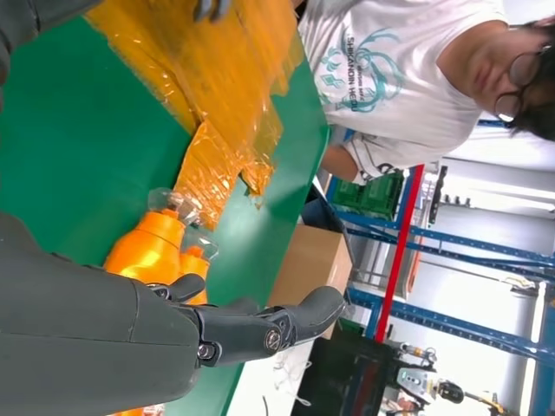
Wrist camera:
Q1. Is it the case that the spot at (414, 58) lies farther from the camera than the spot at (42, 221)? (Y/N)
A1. Y

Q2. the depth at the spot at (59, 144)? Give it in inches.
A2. Measured from the camera, the spot at (59, 144) is 13 inches away.

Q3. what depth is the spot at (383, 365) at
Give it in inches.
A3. Measured from the camera, the spot at (383, 365) is 81 inches away.

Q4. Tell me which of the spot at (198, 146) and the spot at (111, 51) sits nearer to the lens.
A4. The spot at (198, 146) and the spot at (111, 51) differ in depth, and the closer of them is the spot at (111, 51).

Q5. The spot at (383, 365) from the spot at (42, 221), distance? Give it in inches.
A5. A string stretched from the spot at (383, 365) to the spot at (42, 221) would measure 82 inches.

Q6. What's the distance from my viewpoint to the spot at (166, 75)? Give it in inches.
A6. From the viewpoint of this photo, the spot at (166, 75) is 17 inches away.

